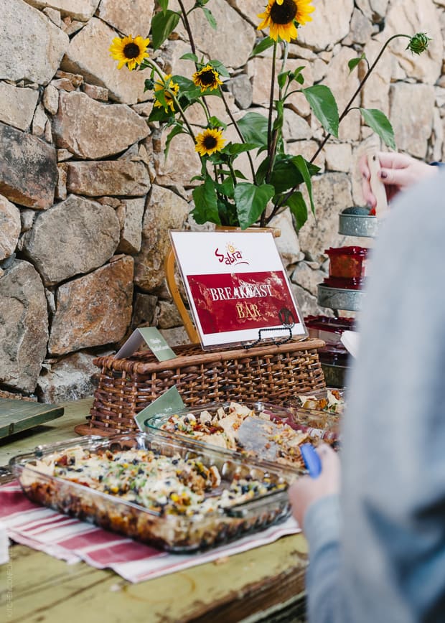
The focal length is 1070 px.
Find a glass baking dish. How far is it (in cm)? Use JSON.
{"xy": [149, 519], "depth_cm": 131.1}
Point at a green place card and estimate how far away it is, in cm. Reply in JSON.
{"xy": [149, 341], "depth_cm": 176.0}
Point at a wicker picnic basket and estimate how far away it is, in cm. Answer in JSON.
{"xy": [201, 380], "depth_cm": 179.5}
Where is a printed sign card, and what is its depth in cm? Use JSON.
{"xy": [236, 287], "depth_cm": 189.8}
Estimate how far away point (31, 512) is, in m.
1.420
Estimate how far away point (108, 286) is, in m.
2.087
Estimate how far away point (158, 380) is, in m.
1.743
